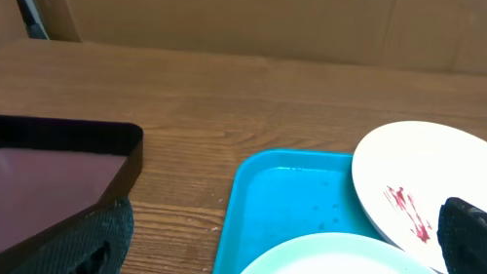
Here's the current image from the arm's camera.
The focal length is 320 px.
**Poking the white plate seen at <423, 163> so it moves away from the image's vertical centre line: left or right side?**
Left

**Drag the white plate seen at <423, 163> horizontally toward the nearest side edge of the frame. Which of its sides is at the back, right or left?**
Left

